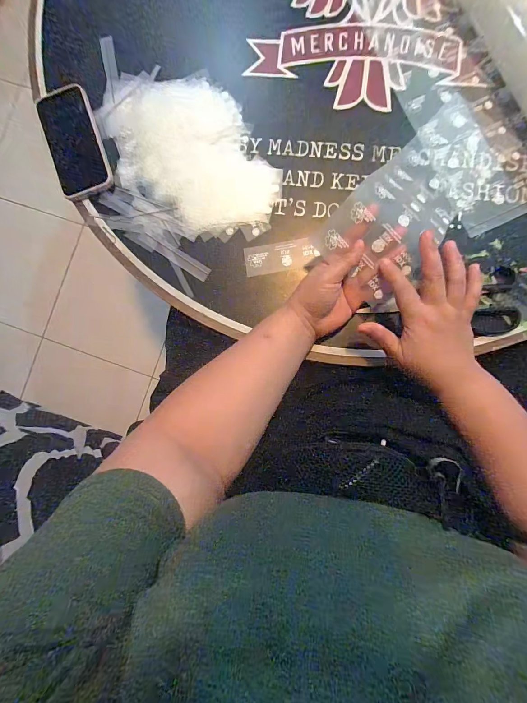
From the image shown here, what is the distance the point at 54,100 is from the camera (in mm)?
407

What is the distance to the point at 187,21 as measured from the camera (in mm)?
422

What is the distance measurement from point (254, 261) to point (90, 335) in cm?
103.6

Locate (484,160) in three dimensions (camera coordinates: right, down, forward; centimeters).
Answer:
(28.0, -24.2, 38.7)

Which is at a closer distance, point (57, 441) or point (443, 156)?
point (443, 156)

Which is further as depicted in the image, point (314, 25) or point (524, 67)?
point (314, 25)

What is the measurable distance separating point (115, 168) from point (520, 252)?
53.7 cm

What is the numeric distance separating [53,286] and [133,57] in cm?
102.4

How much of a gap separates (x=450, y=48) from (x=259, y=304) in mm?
414

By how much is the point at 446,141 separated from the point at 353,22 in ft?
0.678

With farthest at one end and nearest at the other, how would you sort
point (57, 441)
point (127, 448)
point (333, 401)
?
point (57, 441)
point (333, 401)
point (127, 448)

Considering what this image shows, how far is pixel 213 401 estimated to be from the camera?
12.35 inches

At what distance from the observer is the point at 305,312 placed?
349mm

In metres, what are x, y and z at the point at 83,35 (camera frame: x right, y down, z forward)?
(-0.261, -0.458, 0.441)

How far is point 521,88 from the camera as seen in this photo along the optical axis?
37.3cm

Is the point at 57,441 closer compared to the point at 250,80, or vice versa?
the point at 250,80

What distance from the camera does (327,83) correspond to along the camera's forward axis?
0.408 metres

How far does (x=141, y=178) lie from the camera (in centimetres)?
41.8

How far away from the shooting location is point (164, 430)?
287 millimetres

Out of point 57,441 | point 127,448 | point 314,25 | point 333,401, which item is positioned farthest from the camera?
point 57,441

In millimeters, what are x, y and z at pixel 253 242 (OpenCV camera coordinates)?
(-14, -146, 407)

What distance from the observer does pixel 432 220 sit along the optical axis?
1.164ft

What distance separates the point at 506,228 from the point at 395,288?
187mm
